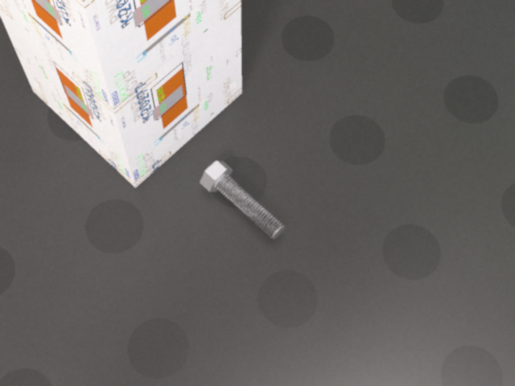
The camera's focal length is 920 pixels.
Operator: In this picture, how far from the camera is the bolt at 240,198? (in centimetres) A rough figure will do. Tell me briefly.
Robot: Roughly 39 cm from the viewpoint.
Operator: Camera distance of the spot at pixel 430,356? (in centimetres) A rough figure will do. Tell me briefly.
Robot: About 38 cm from the camera.
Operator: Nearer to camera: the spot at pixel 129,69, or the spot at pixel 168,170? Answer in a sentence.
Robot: The closer one is the spot at pixel 129,69.
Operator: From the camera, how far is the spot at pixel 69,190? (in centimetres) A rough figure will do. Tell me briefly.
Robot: Somewhere near 40 cm.
